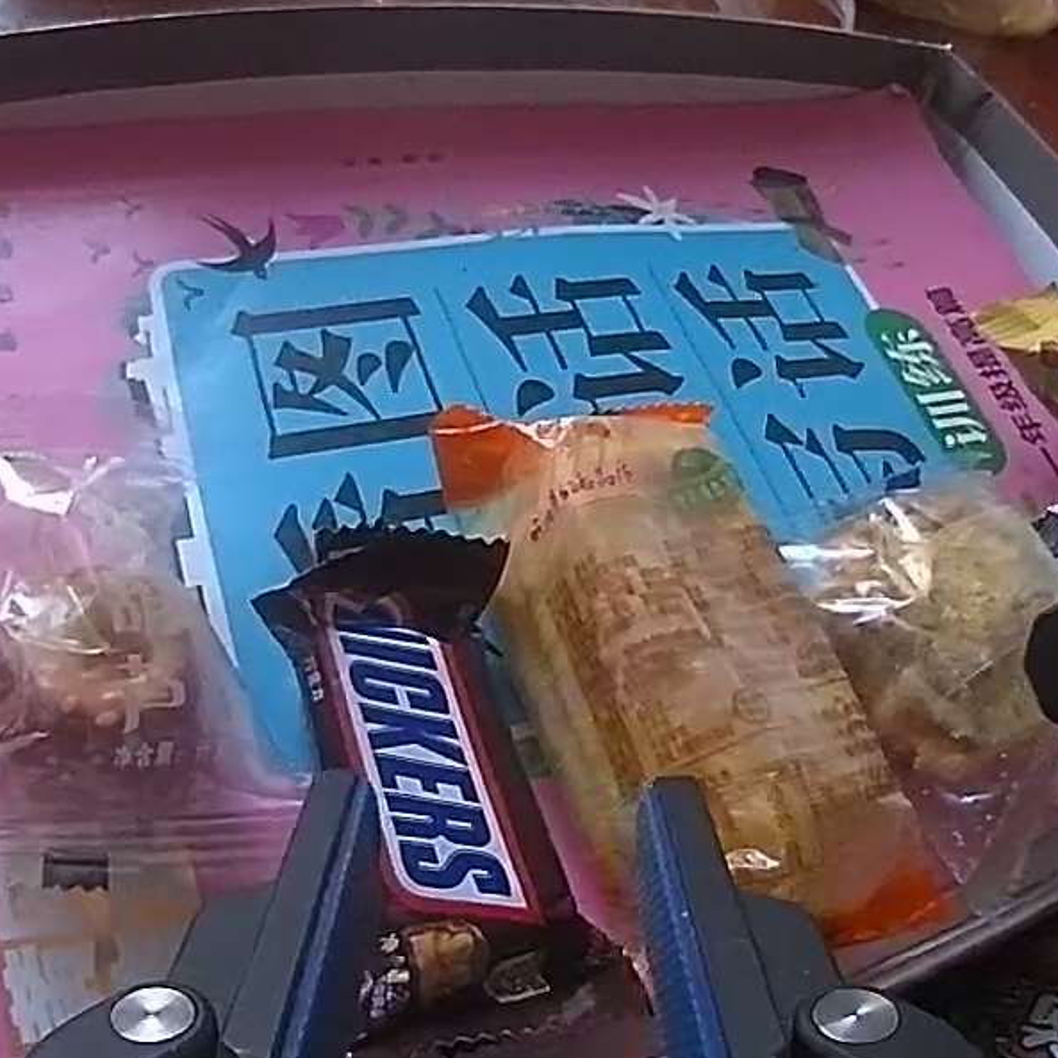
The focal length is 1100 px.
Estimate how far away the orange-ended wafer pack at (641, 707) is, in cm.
16.6
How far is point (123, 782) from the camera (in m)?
0.135
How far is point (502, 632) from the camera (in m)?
0.169
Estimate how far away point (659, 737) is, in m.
0.149
